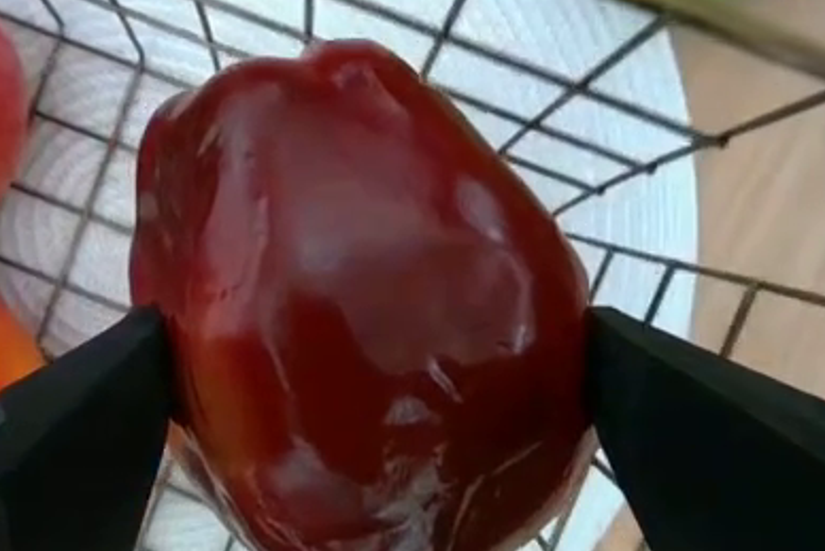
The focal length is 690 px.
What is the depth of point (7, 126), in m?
0.19
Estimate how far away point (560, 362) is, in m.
0.09
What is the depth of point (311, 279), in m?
0.08
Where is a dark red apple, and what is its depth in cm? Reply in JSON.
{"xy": [360, 305], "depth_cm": 8.3}
